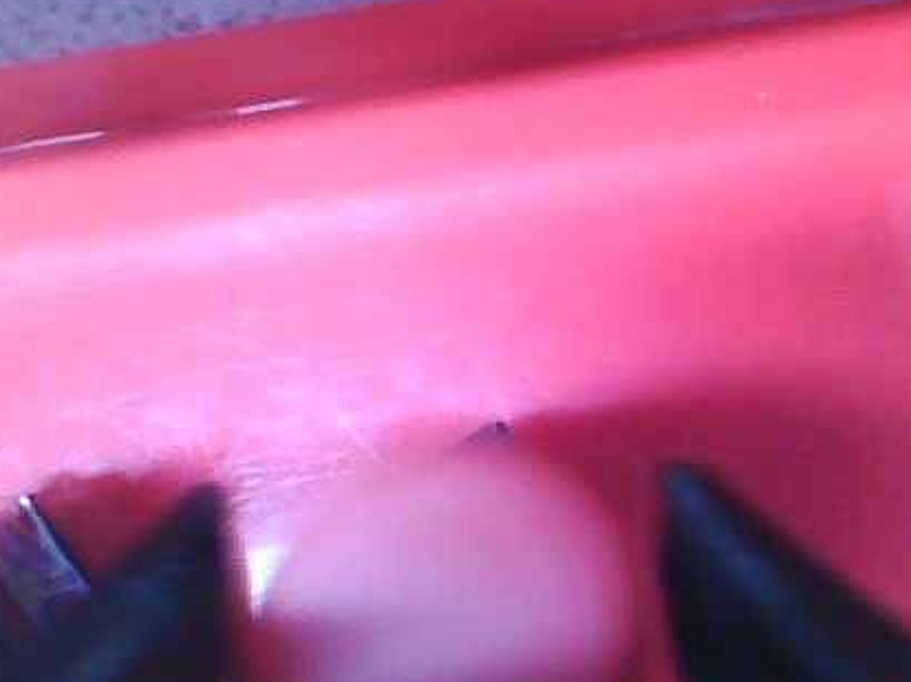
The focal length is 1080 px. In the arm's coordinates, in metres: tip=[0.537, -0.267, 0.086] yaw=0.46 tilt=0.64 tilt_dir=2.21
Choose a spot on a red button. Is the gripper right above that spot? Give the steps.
Red button: at (440, 625)
Spot straight below the gripper: (457, 556)
Error right in the picture ≈ 0.002 m
Error up in the picture ≈ -0.005 m
Picture right, in the arm's axes = (cos(yaw), sin(yaw)) = (cos(0.46), sin(0.46)) = (0.896, 0.444)
Picture up, in the arm's axes = (-sin(yaw), cos(yaw)) = (-0.444, 0.896)
Move = error right × picture right + error up × picture up = 0.002 × (0.896, 0.444) + (-0.005) × (-0.444, 0.896) = (0.004, -0.004) m
New position = tip + move = (0.537, -0.267) + (0.004, -0.004) = (0.541, -0.271) m
Length of the move = √(0.004² + (-0.004)²) = 0.006 m
Lined up (within 0.02 m)? 0.006 < 0.02, so yes
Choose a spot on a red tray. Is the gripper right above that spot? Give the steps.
Red tray: at (620, 246)
Spot straight below the gripper: (457, 556)
Error right in the picture ≈ 0.022 m
Error up in the picture ≈ 0.048 m
Picture right, in the arm's axes = (cos(yaw), sin(yaw)) = (cos(0.46), sin(0.46)) = (0.896, 0.444)
Picture up, in the arm's axes = (-sin(yaw), cos(yaw)) = (-0.444, 0.896)
Move = error right × picture right + error up × picture up = 0.022 × (0.896, 0.444) + 0.048 × (-0.444, 0.896) = (-0.002, 0.053) m
New position = tip + move = (0.537, -0.267) + (-0.002, 0.053) = (0.535, -0.214) m
Length of the move = √((-0.002)² + 0.053²) = 0.053 m
Lined up (within 0.02 m)? 0.053 ≥ 0.02, so no
